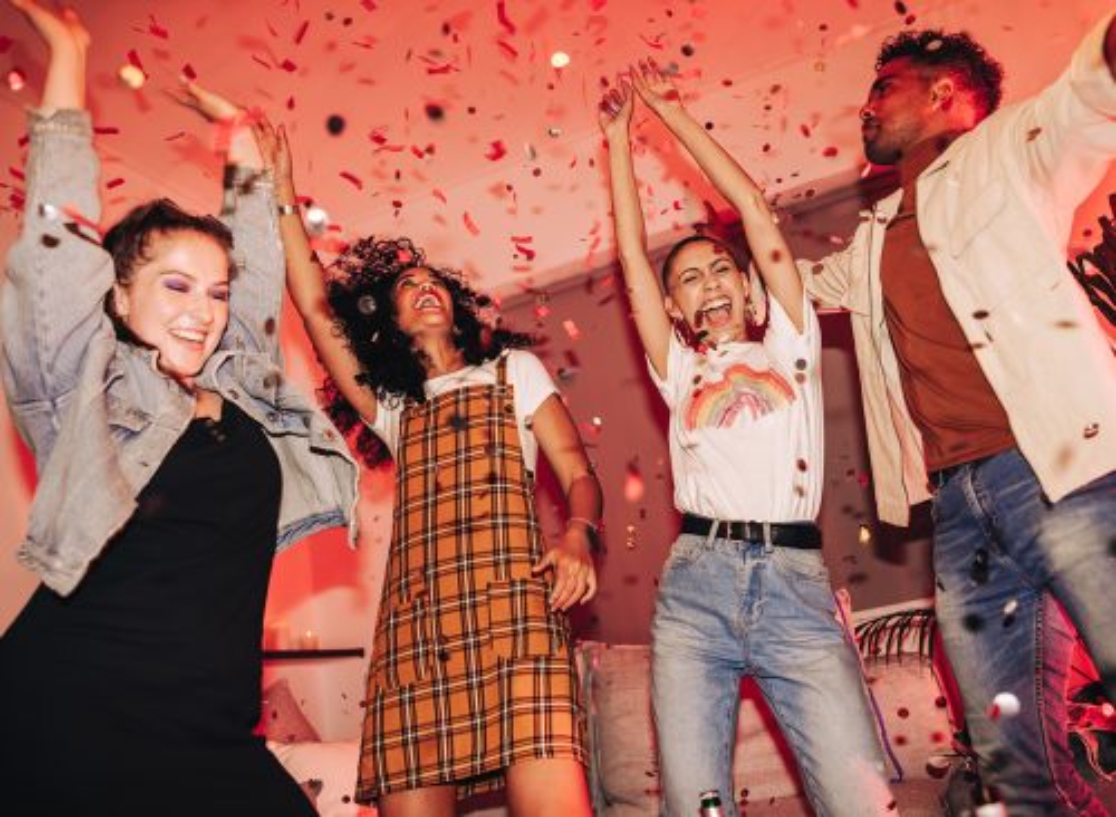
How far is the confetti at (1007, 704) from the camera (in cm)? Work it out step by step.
Edges: (989, 706), (1021, 706)
Actual span ≈ 6.9 cm
Span in the image = 1021 - 989 = 32 px
Focal length ≈ 900 px
Depth = focal length · actual span / span in the image = 900 · 6.9 / 32 = 194.1 cm
